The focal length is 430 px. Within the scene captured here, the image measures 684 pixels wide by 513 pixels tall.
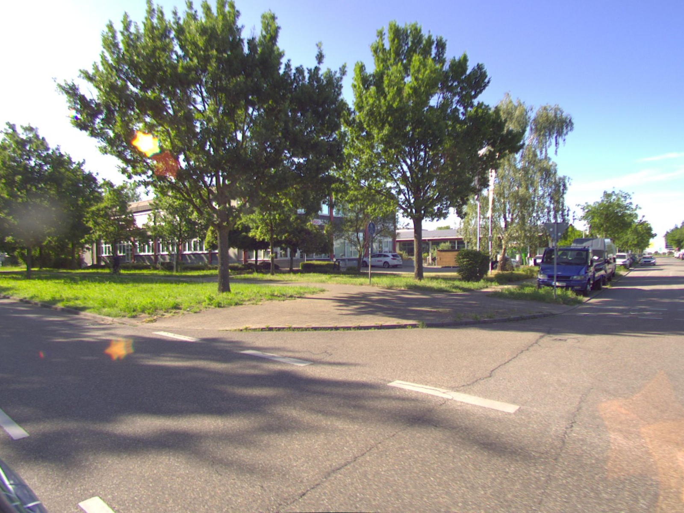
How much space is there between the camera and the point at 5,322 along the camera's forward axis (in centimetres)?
1124

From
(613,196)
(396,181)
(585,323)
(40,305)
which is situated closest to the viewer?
(585,323)

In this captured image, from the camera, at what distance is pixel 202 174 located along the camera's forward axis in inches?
552

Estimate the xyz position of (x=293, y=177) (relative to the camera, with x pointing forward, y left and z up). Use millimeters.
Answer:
(13983, 1597, 2523)

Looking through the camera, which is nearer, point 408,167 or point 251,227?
point 408,167

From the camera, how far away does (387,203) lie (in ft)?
80.4

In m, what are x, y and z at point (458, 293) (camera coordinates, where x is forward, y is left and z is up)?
(17.52, -4.76, -1.47)

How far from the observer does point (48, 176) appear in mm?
28468

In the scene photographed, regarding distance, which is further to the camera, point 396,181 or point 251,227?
point 251,227

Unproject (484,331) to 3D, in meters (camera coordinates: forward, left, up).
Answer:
(9.22, -3.07, -1.56)

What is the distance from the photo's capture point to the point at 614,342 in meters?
7.80

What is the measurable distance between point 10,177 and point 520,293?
31886 millimetres

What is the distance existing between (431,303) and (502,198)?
19.7 m

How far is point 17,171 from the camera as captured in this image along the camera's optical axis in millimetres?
27801

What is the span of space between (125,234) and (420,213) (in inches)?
1275

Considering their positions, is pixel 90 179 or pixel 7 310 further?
pixel 90 179

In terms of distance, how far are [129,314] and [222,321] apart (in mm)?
2962

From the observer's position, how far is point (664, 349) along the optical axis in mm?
7143

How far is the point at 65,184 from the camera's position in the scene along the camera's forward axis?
29.0 m

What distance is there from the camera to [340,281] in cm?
2341

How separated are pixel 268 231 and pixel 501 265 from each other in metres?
18.3

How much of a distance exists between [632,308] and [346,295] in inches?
369

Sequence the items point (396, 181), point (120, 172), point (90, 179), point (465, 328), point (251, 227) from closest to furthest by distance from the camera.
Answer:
point (465, 328), point (120, 172), point (396, 181), point (251, 227), point (90, 179)
